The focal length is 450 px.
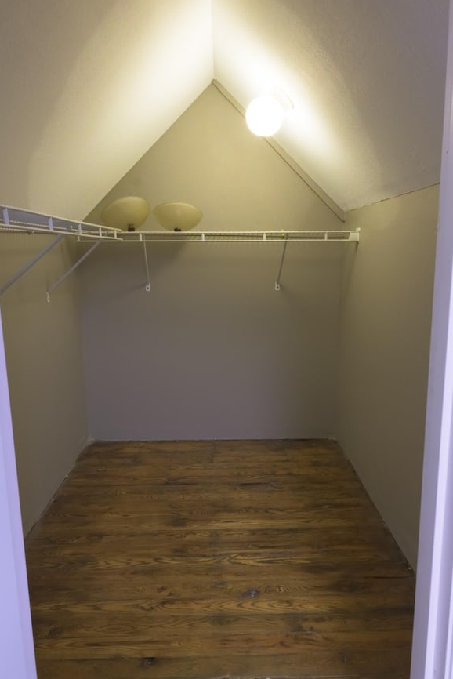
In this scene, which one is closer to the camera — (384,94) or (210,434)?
(384,94)

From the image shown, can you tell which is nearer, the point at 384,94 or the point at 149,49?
the point at 384,94

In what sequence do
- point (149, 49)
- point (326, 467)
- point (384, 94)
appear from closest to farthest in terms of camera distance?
point (384, 94)
point (149, 49)
point (326, 467)

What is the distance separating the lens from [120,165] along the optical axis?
8.34ft

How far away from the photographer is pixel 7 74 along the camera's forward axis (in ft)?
3.83

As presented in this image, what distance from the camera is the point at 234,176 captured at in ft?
9.04

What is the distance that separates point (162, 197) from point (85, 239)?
1.78 ft

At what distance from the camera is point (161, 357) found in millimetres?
2975

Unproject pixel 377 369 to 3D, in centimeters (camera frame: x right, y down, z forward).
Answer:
(75, 15, 220)

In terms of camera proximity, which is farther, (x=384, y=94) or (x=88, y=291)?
(x=88, y=291)

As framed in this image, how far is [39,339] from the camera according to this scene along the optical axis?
224cm

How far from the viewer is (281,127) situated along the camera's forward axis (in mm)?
2416

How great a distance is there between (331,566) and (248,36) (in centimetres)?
216

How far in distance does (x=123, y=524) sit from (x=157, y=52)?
6.80 ft

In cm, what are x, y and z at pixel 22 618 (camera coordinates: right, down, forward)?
(-30, 41, 66)

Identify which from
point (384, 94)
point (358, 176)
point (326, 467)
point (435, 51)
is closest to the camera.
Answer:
point (435, 51)

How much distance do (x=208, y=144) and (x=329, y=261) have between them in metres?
1.03

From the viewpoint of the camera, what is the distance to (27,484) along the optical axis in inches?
81.0

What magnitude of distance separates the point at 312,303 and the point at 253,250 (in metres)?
0.51

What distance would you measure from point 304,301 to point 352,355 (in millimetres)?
492

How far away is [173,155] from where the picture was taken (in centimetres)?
273

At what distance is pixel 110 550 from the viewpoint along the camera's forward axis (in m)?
1.96

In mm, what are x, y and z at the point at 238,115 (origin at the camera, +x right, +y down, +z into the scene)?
(74, -1346, 2698)
